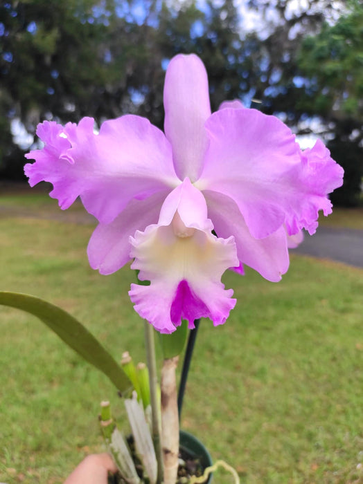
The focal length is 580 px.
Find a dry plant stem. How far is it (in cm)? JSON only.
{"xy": [154, 398], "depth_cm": 36.5}
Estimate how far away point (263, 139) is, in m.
0.281
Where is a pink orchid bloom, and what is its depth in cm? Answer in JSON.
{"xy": [188, 196], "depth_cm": 29.0}
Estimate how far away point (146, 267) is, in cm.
29.0
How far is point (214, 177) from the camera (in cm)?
29.6
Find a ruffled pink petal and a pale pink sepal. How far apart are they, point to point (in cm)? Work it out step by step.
Ruffled pink petal: pixel (103, 164), depth ≈ 28.9 cm
Pale pink sepal: pixel (187, 113), depth ≈ 30.3 cm
Difference in the image plane ≈ 5.1 cm
Depth difference = 30.3 - 28.9 = 1.4 cm
Straight-line distance = √(difference in the image plane² + depth difference²) = √(5.1² + 1.4²) = 5.3 cm
